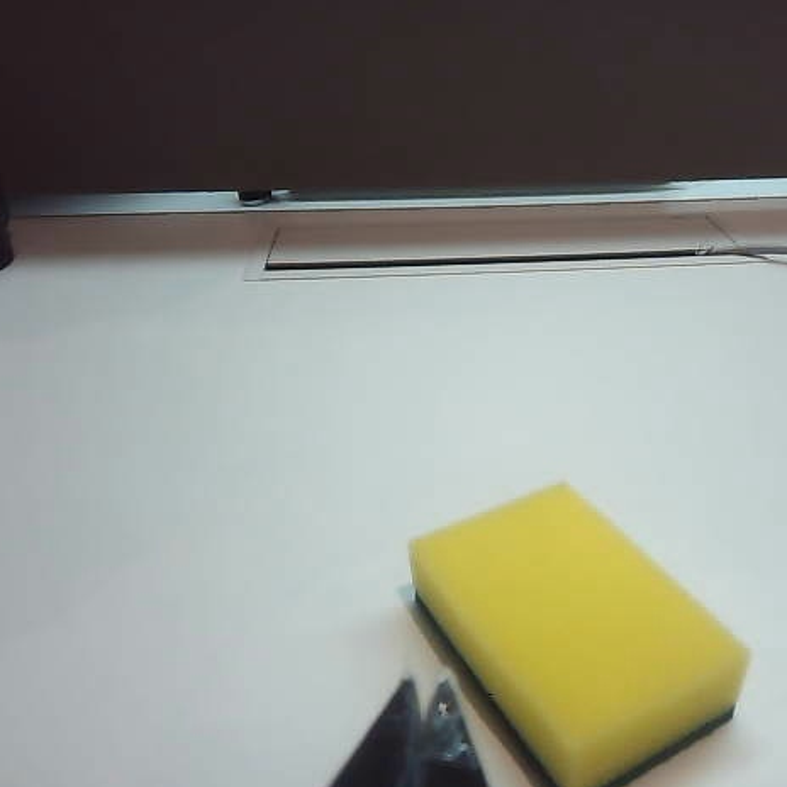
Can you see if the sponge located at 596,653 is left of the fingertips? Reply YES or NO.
NO.

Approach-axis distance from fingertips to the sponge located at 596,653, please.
Around 0.110 m forward.

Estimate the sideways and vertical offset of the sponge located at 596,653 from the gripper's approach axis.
It's 0.037 m right and 0.107 m down.

